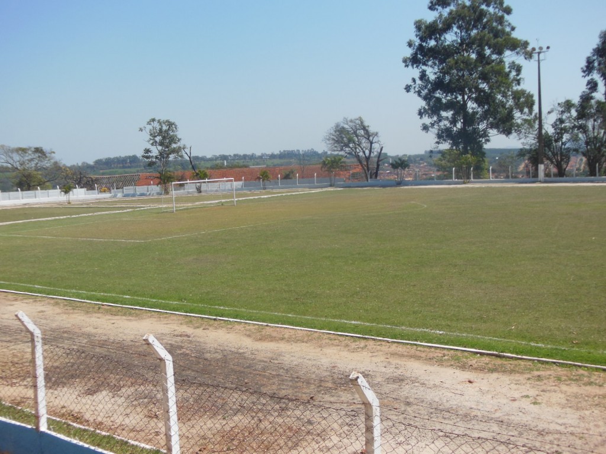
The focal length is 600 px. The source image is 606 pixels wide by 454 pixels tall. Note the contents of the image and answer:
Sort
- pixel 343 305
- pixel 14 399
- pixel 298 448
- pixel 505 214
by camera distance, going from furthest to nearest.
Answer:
pixel 505 214 > pixel 343 305 > pixel 14 399 > pixel 298 448

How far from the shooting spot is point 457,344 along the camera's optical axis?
854 cm

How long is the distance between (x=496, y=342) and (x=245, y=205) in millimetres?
37537

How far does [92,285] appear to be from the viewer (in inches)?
583

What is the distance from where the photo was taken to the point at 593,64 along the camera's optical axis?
57.6 metres

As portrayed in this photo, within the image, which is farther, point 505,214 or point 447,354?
point 505,214

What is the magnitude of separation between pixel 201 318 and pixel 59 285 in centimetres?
609

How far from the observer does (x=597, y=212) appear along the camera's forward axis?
23.9 meters

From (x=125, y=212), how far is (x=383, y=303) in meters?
36.3

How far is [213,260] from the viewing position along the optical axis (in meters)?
17.8

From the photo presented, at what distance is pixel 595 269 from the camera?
12805mm

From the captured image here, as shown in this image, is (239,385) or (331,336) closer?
(239,385)

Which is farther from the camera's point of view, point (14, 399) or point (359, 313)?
point (359, 313)

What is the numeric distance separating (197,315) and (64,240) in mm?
16873

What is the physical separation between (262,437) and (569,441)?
9.30ft

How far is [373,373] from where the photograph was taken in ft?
24.6

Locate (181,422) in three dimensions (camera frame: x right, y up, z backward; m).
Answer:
(-1.29, -2.07, -6.34)

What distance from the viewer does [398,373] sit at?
7.47 metres

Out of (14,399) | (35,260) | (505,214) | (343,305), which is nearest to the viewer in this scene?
(14,399)

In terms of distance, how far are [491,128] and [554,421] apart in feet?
216

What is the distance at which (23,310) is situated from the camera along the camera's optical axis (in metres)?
12.3

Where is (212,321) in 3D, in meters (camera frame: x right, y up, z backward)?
(-1.62, -1.69, -10.69)

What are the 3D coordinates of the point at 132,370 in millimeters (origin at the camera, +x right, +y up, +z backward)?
(-2300, -1941, -8055)
